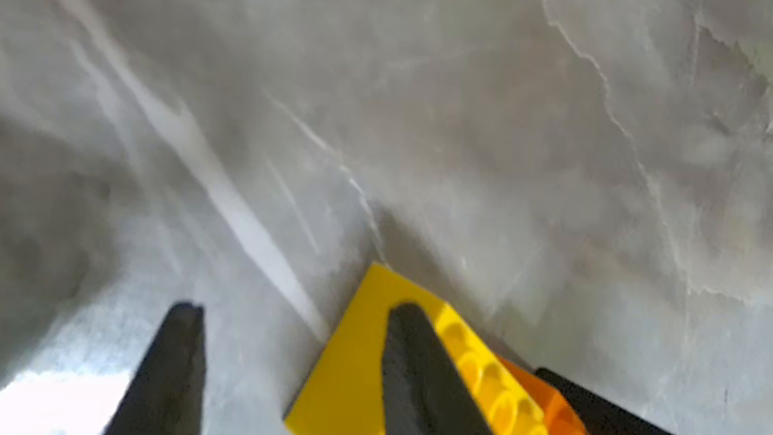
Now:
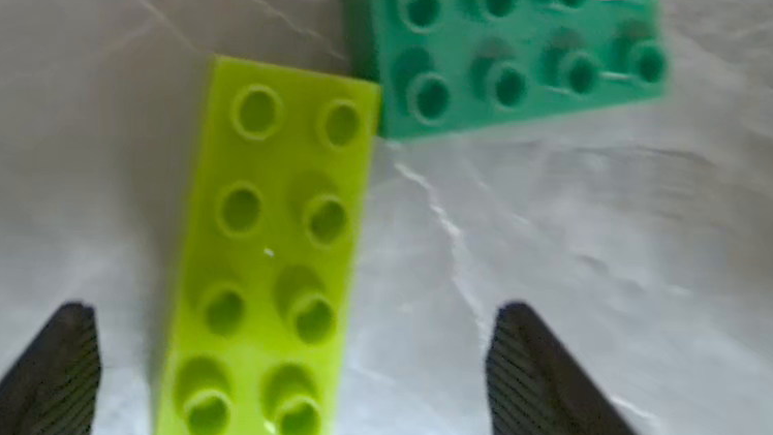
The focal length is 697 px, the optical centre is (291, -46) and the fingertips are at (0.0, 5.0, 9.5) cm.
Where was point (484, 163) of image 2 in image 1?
out of view
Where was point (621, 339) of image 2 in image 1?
[602, 9]
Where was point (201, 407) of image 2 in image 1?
out of view
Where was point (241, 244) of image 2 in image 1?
out of view
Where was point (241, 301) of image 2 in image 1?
out of view
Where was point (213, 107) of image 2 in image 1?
out of view
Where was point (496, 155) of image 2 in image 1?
out of view
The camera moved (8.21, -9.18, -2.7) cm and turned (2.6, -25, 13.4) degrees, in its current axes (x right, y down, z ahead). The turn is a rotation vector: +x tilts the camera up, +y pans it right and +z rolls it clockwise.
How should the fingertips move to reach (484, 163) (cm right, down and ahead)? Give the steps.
Match in image 1: out of view, so can't triangulate
Depth ≈ 15.9 cm
Right of the camera ≈ 4.4 cm
Down from the camera ≈ 4.5 cm
From the fingertips = (right, down, depth) − fingertips = (4.4, 4.5, 15.9) − (0.0, 5.0, 9.5) = (4.4, -0.5, 6.4) cm
Would closing now pinch that exact spot? no
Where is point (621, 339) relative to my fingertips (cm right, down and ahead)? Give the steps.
Match in image 1: (602, 9)
Lens distortion: small
Corrected for the turn = (602, 9) rotated by (-2.6, 25, -13.4) degrees = (1105, -79)
Shift in x = 1105 − 621 = 484 px
Pixels from centre = 1105 − 291 = 814 px
Depth = (focal length × move right − pixels from centre × move ahead) ÷ shift = (697 × 8.21 − 814 × (-2.7)) ÷ 484 = (5722.37 − (-2197.8)) ÷ 484 = 7920.17 ÷ 484 = 16.4 cm
Right of the camera ≈ 7.8 cm
Down from the camera ≈ 8.5 cm
From the fingertips = (right, down, depth) − fingertips = (7.8, 8.5, 16.4) − (0.0, 5.0, 9.5) = (7.8, 3.5, 6.9) cm
Would closing now pinch that exact spot? no
